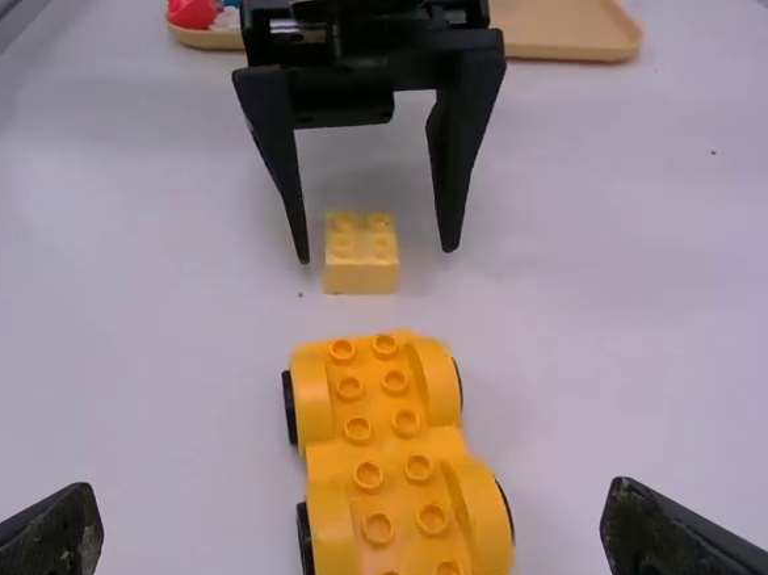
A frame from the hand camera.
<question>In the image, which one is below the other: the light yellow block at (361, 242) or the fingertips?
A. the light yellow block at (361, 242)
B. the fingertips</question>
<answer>B</answer>
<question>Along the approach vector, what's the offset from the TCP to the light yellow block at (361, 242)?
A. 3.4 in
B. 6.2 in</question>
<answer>B</answer>
